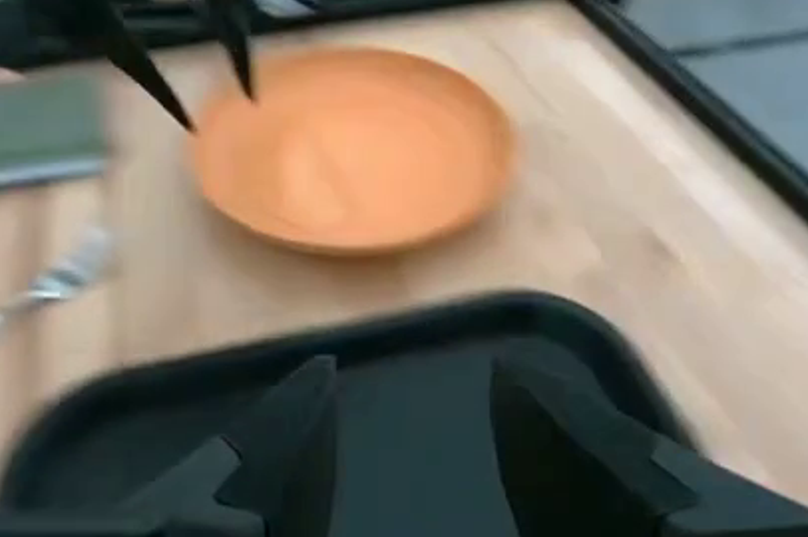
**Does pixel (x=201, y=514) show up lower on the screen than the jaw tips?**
Yes.

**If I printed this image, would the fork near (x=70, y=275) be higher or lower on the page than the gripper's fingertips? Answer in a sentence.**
The fork near (x=70, y=275) is higher in the image.

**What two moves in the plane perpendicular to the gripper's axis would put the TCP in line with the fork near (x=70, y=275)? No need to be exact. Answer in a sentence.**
Aligning the claw with the fork near (x=70, y=275) in the gripper's frame takes 0.20 m to the left and 0.10 m down.

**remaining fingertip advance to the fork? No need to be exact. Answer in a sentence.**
Along the tool axis, the fork sits beyond the tool tip by 0.30 m.

